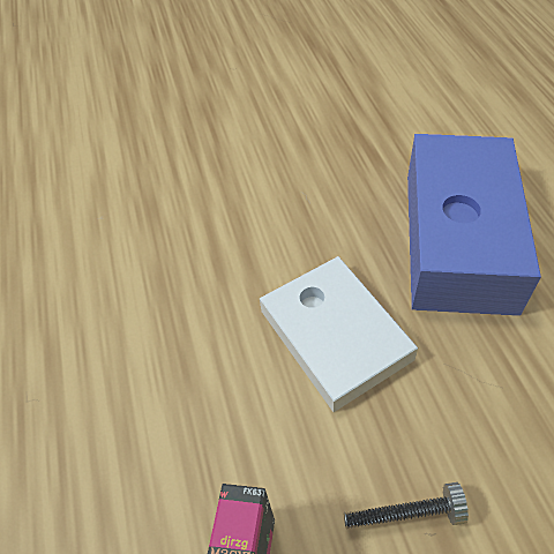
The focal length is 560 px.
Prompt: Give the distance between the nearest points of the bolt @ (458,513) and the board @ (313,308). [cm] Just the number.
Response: 4

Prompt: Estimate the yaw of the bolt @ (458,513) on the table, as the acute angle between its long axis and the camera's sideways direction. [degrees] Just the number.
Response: 5

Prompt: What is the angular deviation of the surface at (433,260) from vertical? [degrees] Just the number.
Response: 90

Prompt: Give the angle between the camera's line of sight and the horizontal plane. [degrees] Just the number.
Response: 54

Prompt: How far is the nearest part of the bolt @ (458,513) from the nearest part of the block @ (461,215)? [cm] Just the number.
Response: 8

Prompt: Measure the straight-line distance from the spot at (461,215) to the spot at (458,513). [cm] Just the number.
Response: 13

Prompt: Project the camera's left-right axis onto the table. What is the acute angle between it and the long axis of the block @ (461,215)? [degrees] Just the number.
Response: 83

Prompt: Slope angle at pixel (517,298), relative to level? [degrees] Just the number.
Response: 90

